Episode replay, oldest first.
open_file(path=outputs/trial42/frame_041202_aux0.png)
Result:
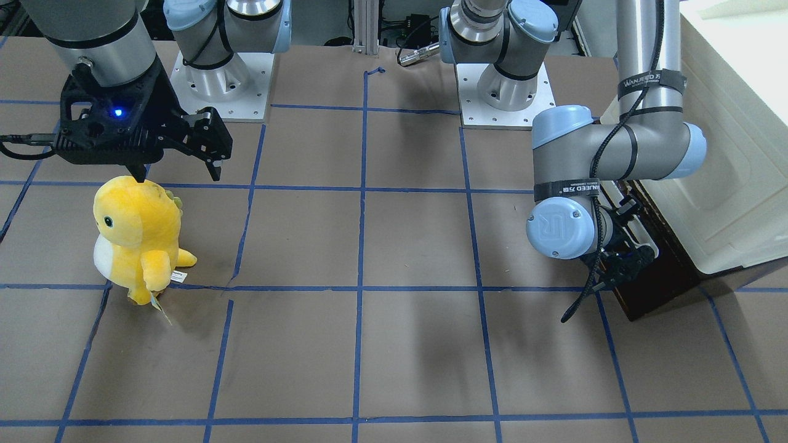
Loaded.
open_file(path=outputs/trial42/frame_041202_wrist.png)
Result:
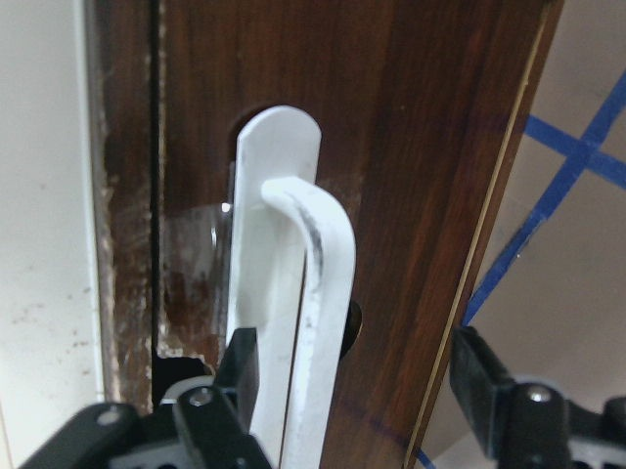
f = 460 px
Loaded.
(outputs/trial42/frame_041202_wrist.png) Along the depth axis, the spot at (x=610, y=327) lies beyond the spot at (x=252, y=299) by 70 mm.
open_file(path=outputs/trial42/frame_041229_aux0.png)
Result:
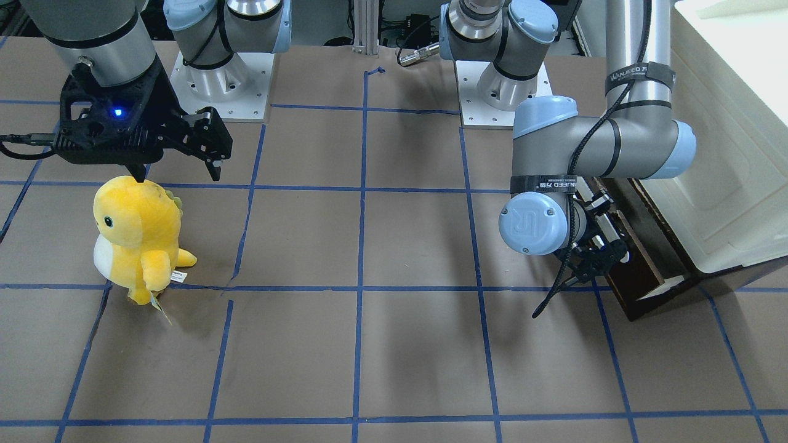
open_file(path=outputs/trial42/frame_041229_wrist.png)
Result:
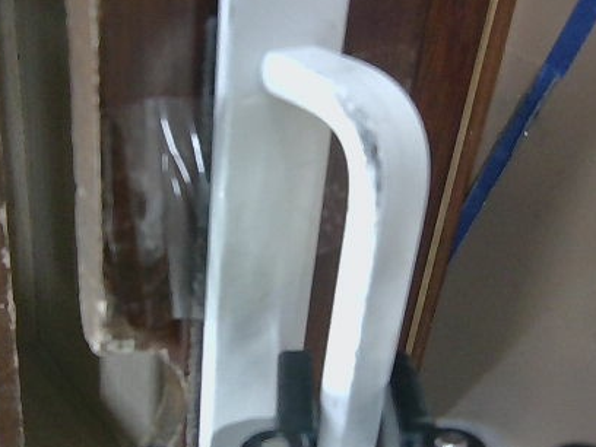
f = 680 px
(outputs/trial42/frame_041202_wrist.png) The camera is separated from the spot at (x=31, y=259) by 116 mm.
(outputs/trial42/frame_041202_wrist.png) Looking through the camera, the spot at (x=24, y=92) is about 101 mm away.
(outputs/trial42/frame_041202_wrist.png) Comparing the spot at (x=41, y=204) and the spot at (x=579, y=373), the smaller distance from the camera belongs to the spot at (x=41, y=204).
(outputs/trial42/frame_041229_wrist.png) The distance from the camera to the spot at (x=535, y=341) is 287 mm.
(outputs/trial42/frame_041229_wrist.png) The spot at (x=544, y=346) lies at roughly 284 mm from the camera.
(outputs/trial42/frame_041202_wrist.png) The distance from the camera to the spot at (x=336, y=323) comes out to 133 mm.
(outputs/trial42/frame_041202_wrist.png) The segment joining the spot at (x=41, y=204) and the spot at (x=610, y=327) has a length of 240 mm.
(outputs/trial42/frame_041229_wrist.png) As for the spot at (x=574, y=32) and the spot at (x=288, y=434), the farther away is the spot at (x=574, y=32).
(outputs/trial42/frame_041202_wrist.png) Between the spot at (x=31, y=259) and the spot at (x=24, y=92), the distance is 42 mm.
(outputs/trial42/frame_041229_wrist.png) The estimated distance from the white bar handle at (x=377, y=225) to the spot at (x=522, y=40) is 175 mm.
